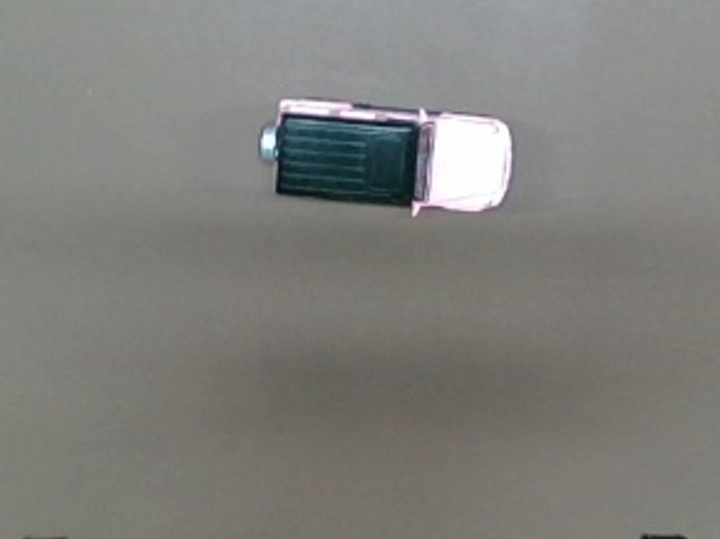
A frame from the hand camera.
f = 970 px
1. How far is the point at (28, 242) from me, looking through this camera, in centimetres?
about 55.8 centimetres
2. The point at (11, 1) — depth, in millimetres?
about 528 millimetres
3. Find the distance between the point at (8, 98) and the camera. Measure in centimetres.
about 54.0 centimetres
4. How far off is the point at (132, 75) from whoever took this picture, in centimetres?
about 53.3 centimetres
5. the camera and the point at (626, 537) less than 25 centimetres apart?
no
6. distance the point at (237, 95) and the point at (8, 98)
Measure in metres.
about 0.128 metres
